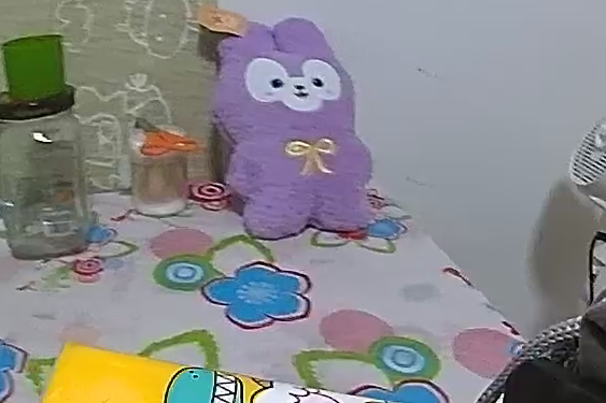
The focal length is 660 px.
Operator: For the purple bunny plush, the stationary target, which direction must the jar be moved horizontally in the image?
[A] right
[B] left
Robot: A
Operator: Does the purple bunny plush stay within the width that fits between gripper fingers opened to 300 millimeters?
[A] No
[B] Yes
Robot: B
